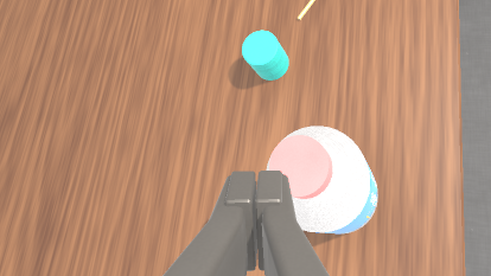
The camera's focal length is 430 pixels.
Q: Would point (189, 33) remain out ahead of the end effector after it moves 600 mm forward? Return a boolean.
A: False
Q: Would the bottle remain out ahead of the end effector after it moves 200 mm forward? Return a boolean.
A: False
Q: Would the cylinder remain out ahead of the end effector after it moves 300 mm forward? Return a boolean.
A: False
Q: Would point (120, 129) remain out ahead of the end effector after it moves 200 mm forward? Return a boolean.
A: True
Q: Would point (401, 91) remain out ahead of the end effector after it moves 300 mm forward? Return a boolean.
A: False
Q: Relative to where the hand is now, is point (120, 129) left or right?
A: left
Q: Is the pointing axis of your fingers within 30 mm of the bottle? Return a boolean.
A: False
